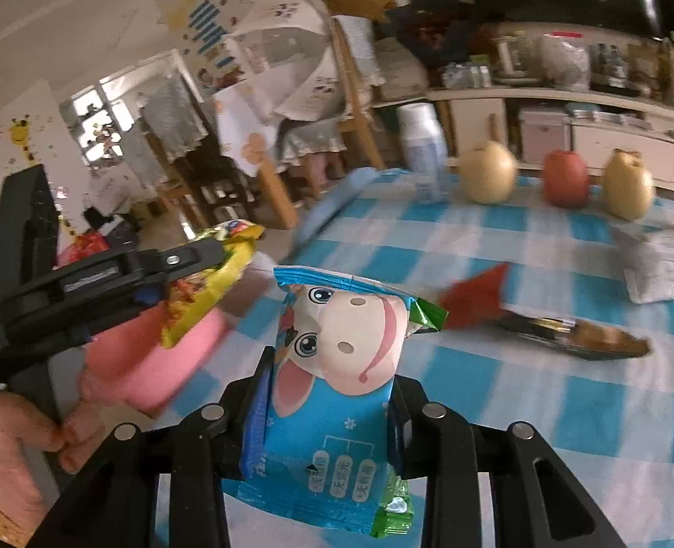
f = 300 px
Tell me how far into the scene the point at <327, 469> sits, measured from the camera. 8.2 cm
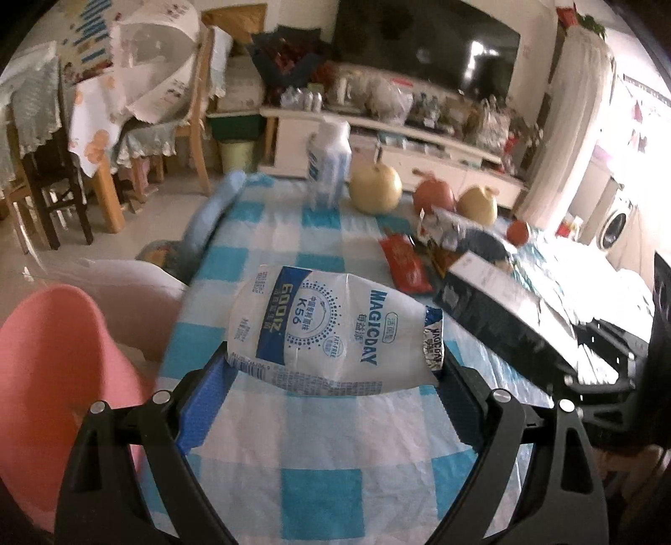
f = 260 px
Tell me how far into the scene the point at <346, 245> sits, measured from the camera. 32.2 cm
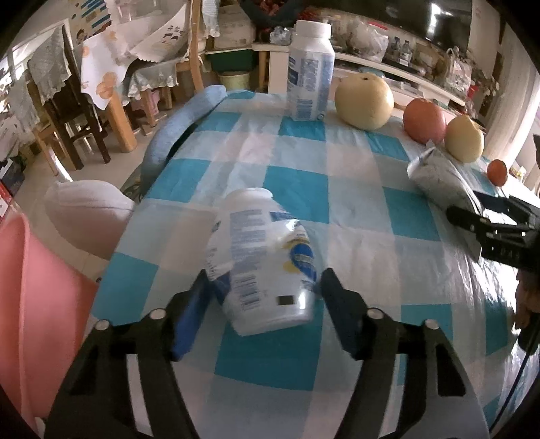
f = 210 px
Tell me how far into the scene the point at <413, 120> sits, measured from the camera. 21.8 cm
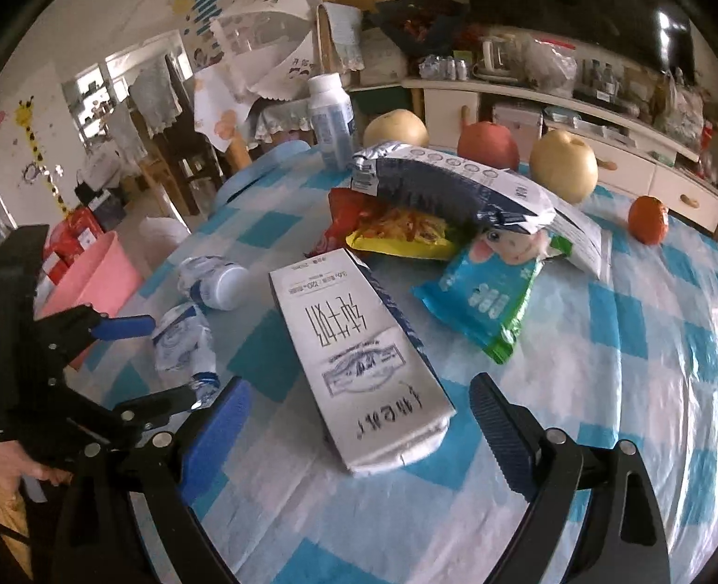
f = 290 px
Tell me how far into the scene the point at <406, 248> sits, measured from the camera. 19.3 cm
